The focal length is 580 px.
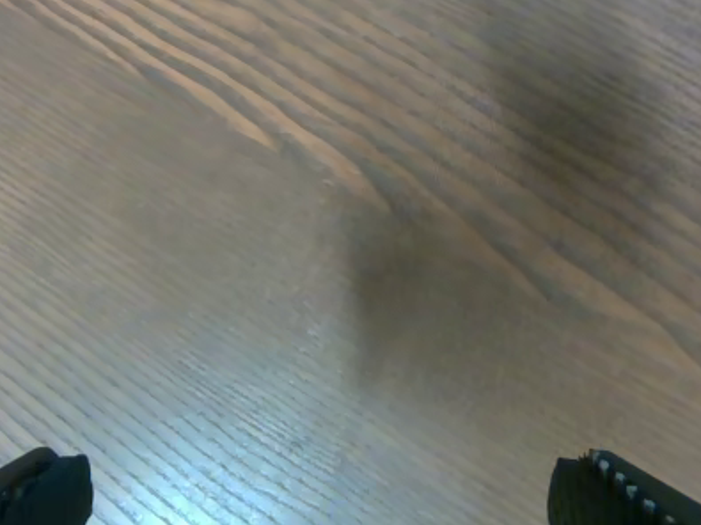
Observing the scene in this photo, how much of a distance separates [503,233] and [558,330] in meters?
0.049

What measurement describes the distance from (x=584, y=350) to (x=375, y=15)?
184 millimetres

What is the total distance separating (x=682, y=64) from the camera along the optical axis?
278mm

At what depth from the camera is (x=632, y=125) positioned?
27.3cm

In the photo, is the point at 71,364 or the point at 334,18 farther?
the point at 334,18

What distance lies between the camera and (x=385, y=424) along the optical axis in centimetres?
24.8

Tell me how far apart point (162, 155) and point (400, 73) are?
0.391 ft

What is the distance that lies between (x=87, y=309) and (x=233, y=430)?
0.285 ft

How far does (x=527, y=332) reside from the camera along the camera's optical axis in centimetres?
25.5

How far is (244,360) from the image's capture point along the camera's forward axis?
9.95 inches

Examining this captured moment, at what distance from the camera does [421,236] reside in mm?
263

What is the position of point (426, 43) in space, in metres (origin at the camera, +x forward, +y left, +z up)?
(0.280, -0.036, 0.105)

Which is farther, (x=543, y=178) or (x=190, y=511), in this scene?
(x=543, y=178)

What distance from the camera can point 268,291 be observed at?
0.258m

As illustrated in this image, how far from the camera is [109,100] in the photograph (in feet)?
0.905

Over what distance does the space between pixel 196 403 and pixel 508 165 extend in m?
0.177

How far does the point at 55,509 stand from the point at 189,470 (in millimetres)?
165

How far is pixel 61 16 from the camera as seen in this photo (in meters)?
0.284

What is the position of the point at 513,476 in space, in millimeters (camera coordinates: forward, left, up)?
(243, -69, -90)

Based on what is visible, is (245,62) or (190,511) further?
(245,62)

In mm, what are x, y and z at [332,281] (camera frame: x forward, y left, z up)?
(259, 8, -8)
